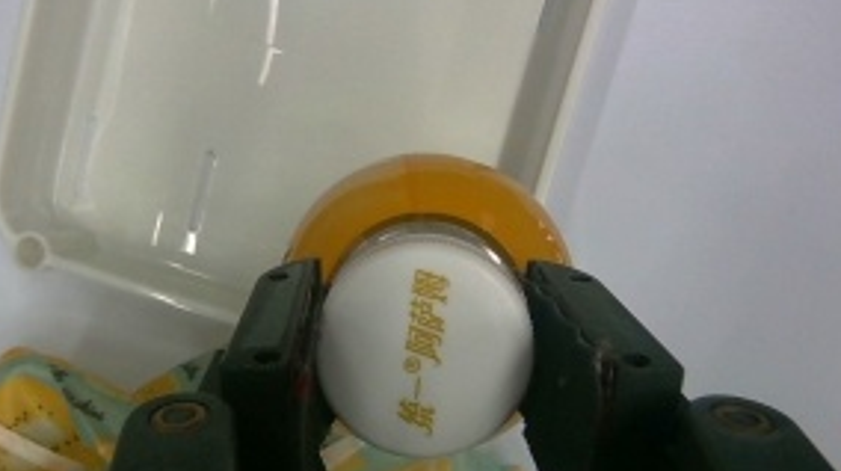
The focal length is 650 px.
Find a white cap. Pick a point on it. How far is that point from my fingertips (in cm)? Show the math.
Where the fingertips would meet: at (418, 336), depth ≈ 11.4 cm
White cap: at (427, 336), depth ≈ 9.2 cm
Ahead = object depth − fingertip depth = 9.2 − 11.4 = -2.2 cm
Right of the fingertips ≈ -0.1 cm
Down from the fingertips ≈ -0.1 cm
Distance = √(ahead² + right² + down²) = √((-2.2)² + (-0.1)² + (-0.1)²) = 2.2 cm
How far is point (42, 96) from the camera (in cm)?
25.7
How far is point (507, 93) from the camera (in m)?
0.260
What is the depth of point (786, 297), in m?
0.259
